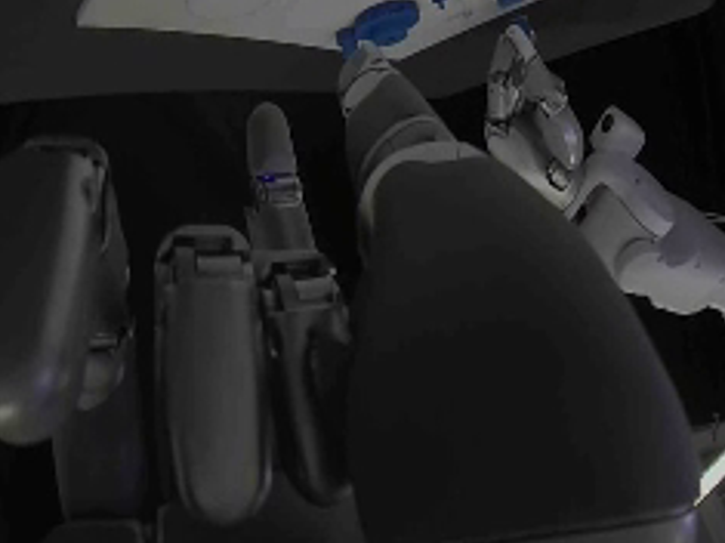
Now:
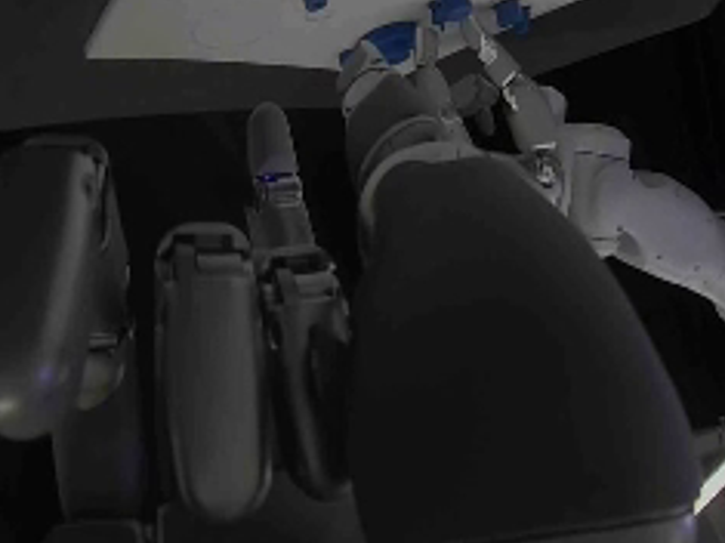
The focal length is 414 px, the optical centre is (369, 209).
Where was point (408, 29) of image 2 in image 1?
[407, 7]
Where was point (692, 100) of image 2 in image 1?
[690, 96]
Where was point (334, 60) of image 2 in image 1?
[331, 38]
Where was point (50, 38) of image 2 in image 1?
[41, 4]
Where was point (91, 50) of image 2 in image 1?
[82, 17]
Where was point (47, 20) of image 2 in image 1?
out of view
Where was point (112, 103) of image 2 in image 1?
[105, 78]
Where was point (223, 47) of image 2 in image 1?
[218, 19]
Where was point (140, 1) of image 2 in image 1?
out of view
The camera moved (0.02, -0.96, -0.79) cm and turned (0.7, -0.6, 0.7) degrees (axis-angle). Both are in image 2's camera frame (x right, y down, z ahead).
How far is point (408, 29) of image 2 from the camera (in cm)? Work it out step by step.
In image 1: (407, 7)
Lens distortion: too large to triangulate
Depth ≈ 34.9 cm
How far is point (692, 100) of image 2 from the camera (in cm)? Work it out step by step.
In image 1: (690, 96)
Lens distortion: too large to triangulate
Depth ≈ 125.5 cm
